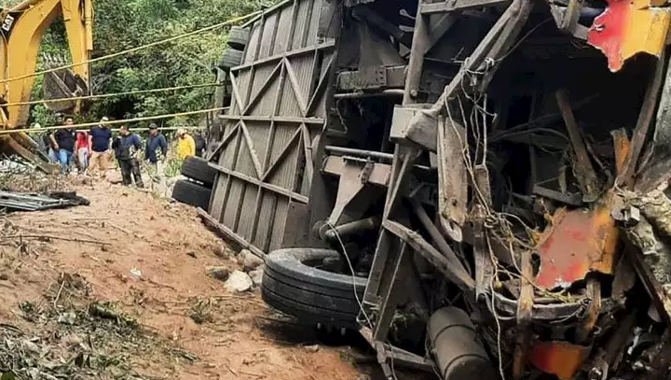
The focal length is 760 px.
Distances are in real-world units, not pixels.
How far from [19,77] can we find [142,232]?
4579 mm

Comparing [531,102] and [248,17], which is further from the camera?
[248,17]

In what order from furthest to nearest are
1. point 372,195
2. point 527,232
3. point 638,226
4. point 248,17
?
point 248,17, point 372,195, point 527,232, point 638,226

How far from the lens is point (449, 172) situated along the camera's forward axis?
14.2 feet

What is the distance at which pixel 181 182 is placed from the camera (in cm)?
1055

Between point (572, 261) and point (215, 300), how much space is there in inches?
143

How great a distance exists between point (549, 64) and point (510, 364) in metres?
1.97

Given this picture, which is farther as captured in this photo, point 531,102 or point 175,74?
point 175,74

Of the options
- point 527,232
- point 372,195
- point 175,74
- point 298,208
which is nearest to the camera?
point 527,232

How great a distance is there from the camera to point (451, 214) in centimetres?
421

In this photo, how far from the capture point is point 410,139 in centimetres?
454

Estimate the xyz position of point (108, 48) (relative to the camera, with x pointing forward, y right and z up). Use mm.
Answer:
(22461, -6894, 4300)

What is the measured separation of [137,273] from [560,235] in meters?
4.01

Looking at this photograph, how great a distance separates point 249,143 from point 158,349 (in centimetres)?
391

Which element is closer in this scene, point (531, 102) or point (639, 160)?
point (639, 160)

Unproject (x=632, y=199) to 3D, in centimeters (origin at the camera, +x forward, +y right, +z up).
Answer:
(369, 140, -4)

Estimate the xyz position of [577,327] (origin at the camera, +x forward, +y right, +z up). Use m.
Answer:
(3.94, 1.21, -0.69)

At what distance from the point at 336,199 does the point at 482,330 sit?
2.16m

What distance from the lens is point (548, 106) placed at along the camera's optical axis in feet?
16.4

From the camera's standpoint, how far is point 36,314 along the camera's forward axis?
4.77 m

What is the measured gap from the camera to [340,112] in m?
6.60

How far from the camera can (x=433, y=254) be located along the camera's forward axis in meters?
4.66

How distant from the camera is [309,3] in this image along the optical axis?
7.41 metres
